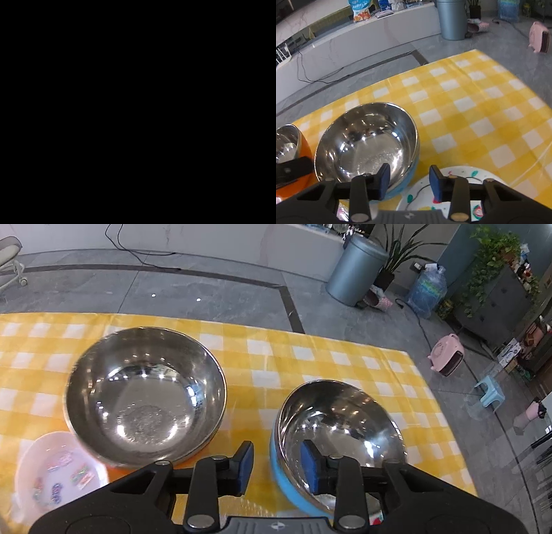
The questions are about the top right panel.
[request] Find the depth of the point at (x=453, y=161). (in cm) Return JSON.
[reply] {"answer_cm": 21.0}
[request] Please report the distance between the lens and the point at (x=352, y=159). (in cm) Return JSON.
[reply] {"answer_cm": 18.7}
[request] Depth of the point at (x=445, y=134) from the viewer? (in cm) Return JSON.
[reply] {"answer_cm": 24.2}
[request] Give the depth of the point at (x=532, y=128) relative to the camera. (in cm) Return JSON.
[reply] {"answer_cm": 21.6}
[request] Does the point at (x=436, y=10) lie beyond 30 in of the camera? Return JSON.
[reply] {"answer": true}
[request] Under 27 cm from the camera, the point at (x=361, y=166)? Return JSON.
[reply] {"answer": true}
